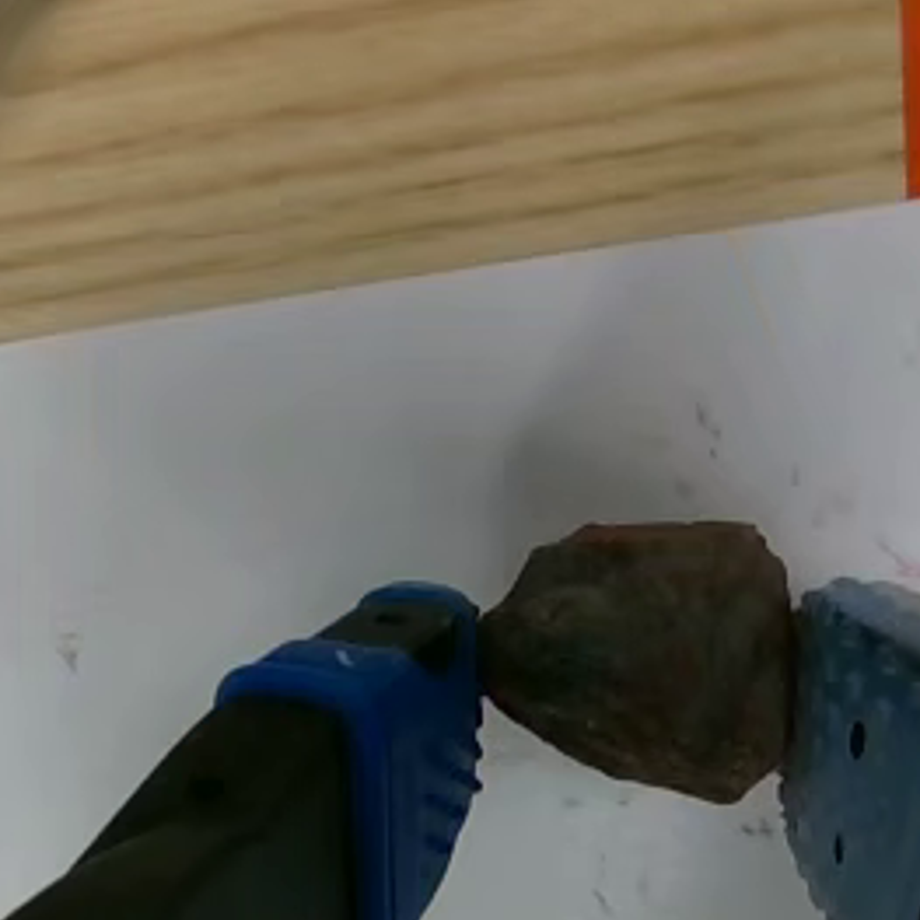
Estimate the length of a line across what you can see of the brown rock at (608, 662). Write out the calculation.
Actual span ≈ 3.0 cm
Endpoints: (480, 662), (792, 662)
Apparent span = 792 - 480 = 312 px
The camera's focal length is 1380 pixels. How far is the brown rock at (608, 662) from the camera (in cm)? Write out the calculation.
Depth = focal length * actual span / apparent span = 1380 * 3.0 / 312 = 13.3 cm
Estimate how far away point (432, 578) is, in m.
0.122
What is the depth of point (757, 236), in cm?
10.4
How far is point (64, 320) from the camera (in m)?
0.113
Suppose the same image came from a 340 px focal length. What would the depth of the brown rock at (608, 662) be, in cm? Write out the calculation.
Depth = focal length * actual span / apparent span = 340 * 3.0 / 312 = 3.3 cm
